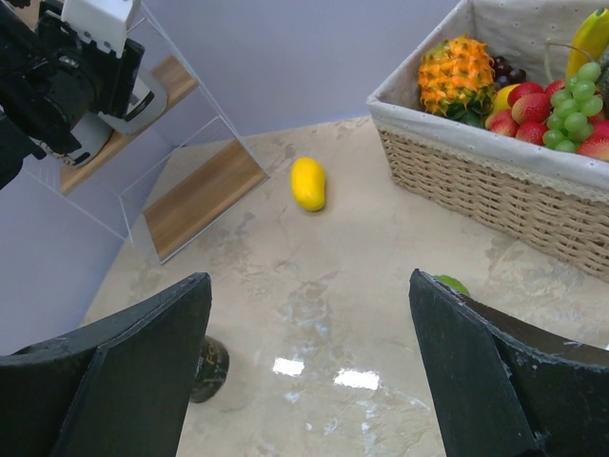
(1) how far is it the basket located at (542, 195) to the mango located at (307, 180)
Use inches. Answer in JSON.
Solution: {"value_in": 14.7}
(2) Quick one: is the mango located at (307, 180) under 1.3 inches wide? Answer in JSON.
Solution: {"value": false}
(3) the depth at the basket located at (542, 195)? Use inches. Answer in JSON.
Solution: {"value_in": 16.2}
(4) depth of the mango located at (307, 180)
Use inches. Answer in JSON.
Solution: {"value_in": 26.4}
